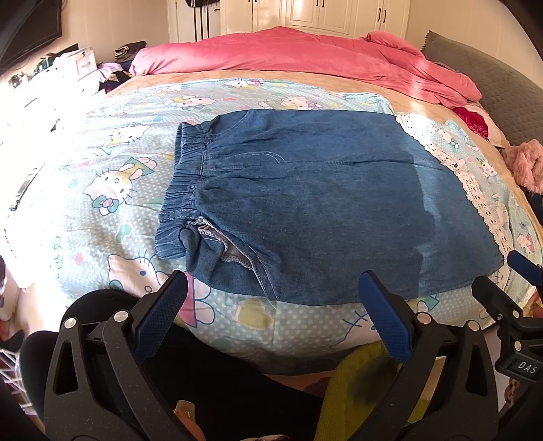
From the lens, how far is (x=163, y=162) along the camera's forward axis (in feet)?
0.837

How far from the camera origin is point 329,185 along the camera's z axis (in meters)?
0.228

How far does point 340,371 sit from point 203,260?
0.160 meters

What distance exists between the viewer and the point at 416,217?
0.667ft

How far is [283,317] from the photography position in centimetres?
15.9

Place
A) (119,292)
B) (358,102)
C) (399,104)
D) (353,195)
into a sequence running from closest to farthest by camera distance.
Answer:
(119,292) → (353,195) → (358,102) → (399,104)

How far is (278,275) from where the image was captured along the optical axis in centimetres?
15.2

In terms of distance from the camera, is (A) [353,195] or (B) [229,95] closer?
(A) [353,195]

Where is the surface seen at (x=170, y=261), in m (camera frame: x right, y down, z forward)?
(-0.093, 0.042, 0.174)

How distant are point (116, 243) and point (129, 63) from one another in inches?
76.17

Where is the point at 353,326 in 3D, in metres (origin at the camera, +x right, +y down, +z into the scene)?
(0.073, 0.098, 0.158)

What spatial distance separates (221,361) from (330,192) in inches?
7.81

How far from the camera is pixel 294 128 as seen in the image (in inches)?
11.98

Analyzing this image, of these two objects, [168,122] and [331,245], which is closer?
[331,245]

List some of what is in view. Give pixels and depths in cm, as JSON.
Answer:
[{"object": "pale-blue dotted cartoon-cat bedsheet", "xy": [112, 210], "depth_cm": 20.1}, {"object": "gathered elastic waistband", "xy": [184, 184], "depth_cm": 20.2}]

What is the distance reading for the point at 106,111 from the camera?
415 mm

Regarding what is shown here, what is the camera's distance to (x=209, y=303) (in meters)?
0.159

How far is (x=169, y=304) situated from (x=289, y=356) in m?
0.130
